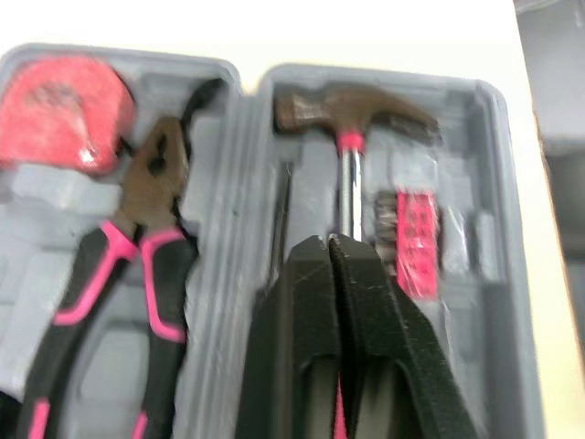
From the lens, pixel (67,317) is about 14.0 cm away.
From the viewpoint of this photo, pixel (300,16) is 21.1 cm away.
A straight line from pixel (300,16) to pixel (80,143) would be 14.0 cm long.
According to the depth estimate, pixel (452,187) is 17.0 cm from the camera.
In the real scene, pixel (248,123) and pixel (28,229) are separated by 10.7 cm, point to point.
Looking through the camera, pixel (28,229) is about 15.5 cm away.
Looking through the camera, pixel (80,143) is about 16.1 cm away.
